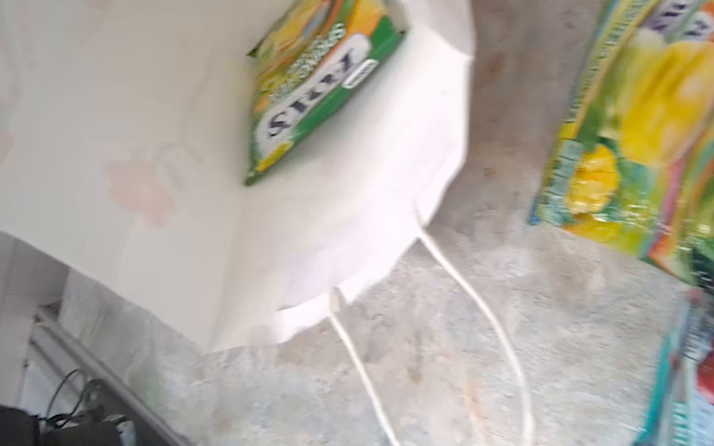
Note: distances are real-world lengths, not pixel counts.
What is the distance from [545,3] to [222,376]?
364 millimetres

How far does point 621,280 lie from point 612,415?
2.37 inches

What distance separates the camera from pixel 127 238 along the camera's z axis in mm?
251

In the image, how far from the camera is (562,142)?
220 millimetres

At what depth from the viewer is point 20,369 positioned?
74.0 cm

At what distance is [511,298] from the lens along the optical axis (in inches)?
10.16

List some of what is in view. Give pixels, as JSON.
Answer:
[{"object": "cord handle", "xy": [455, 346]}]

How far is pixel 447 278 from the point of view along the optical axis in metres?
0.288

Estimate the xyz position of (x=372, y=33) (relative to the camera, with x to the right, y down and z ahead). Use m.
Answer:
(0.010, -0.104, 0.285)

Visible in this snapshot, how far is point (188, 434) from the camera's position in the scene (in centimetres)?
45.5

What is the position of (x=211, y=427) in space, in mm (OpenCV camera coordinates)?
(-119, 161, 434)

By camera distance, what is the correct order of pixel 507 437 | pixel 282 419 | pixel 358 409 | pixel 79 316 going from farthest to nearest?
pixel 79 316
pixel 282 419
pixel 358 409
pixel 507 437

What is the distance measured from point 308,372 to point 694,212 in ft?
0.889

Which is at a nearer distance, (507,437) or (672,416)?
(672,416)

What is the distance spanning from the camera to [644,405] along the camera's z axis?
207 mm

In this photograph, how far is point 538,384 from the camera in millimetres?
242

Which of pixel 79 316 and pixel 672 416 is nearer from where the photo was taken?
pixel 672 416

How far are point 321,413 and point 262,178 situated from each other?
0.516 ft
